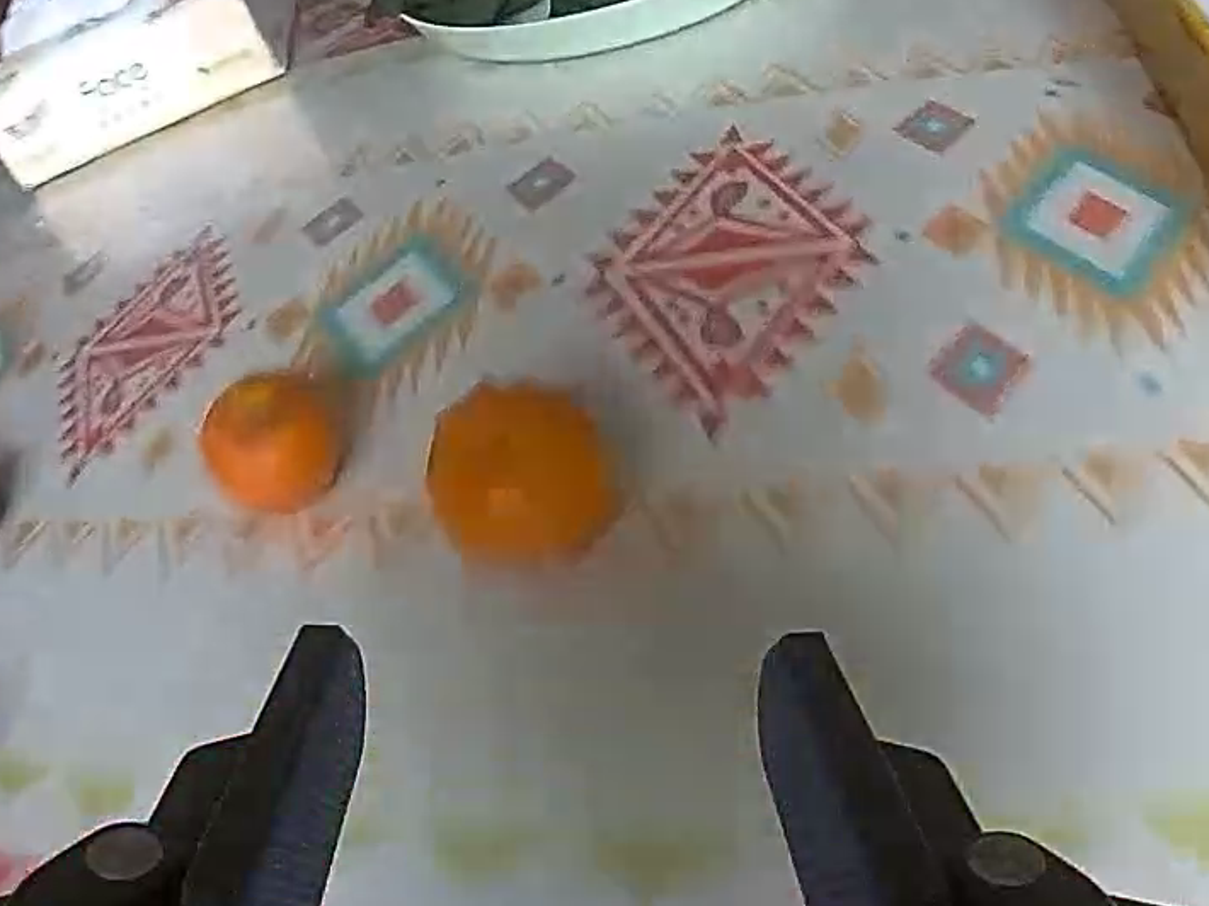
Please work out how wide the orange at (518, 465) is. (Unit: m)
0.035 m
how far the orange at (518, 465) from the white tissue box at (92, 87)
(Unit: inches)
12.6 in
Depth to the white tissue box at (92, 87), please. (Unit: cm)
40.4 cm
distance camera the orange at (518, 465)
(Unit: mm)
190 mm
